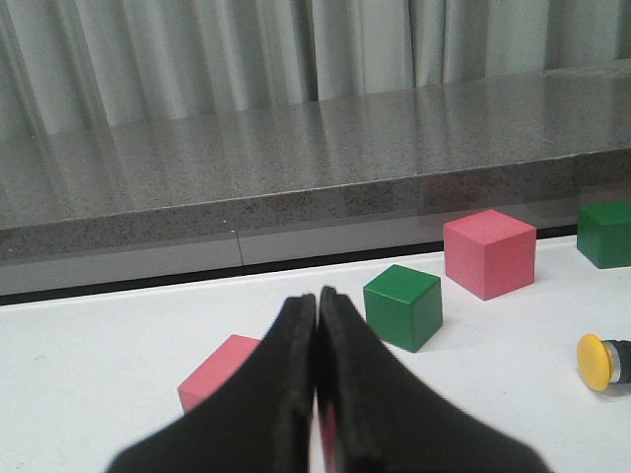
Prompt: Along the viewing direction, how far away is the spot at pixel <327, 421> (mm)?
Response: Close to 91 millimeters.

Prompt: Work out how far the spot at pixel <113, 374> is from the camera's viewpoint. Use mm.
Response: The spot at pixel <113, 374> sits about 437 millimeters away.

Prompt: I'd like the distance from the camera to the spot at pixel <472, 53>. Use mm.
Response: 1132 millimeters.

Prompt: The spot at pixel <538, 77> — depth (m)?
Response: Roughly 1.024 meters.

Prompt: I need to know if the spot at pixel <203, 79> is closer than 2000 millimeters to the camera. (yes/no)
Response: Yes

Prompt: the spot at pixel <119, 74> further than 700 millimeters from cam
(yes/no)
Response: Yes

